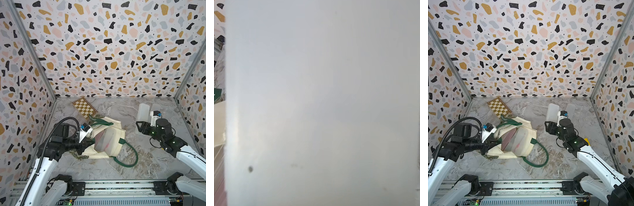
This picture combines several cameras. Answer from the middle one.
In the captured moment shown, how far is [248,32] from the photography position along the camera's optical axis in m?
0.066

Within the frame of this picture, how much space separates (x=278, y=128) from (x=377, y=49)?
41mm

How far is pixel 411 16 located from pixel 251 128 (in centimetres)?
6.4

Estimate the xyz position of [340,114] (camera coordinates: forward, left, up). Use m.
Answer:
(0.066, -0.008, -0.004)

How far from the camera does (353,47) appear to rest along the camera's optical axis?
0.065 meters

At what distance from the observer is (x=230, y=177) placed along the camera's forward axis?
70 mm

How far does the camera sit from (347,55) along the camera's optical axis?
65 millimetres

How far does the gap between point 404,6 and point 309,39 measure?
0.109ft

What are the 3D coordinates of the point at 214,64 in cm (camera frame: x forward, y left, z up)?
(81.6, 42.4, 15.0)

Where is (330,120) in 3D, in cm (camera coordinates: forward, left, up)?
(6.6, -0.5, -0.5)

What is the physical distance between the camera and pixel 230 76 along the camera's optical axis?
6.8 cm

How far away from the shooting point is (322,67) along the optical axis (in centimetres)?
6.5

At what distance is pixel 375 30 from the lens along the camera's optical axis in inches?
2.52

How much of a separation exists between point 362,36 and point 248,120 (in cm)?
4.6

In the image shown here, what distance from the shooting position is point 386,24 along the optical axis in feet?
0.210

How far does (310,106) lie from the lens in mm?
66

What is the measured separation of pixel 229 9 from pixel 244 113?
3.3 centimetres
